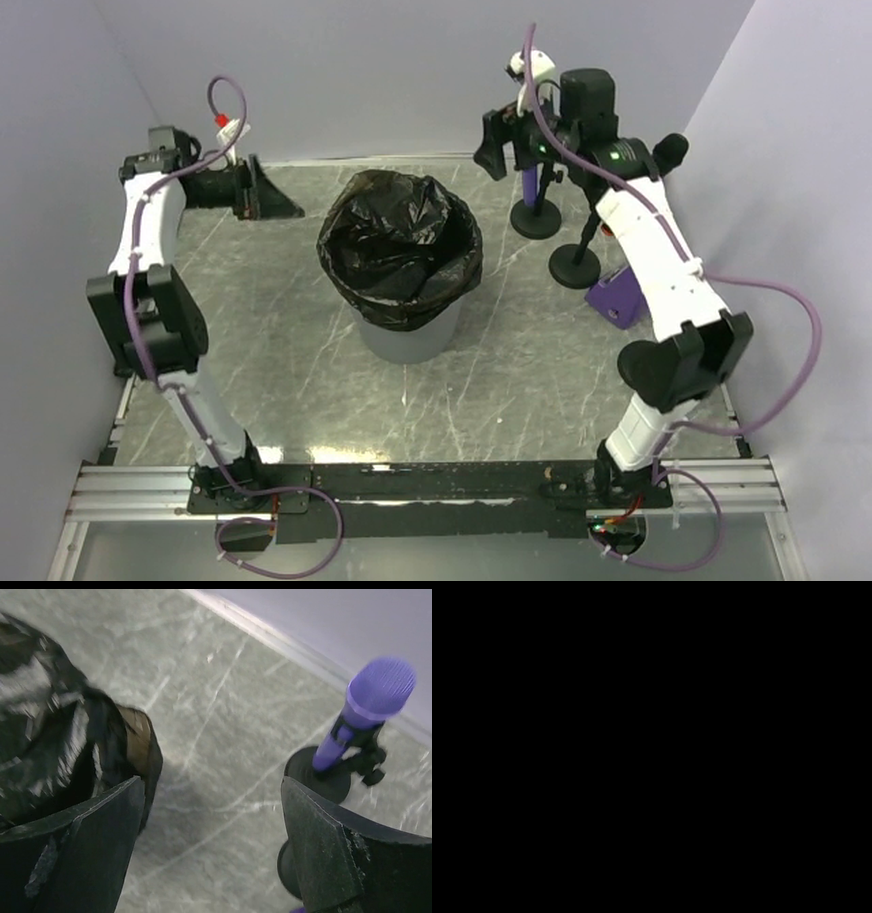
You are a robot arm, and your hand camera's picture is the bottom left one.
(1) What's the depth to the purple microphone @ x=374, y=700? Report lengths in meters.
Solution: 0.219 m
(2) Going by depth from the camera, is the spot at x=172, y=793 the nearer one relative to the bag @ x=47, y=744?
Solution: no
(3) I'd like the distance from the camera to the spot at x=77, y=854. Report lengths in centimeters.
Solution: 8.1 cm
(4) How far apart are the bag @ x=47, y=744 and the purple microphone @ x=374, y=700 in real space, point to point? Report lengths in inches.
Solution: 10.2 in
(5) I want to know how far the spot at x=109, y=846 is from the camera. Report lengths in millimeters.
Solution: 104 mm
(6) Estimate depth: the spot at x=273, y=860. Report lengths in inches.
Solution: 17.3 in
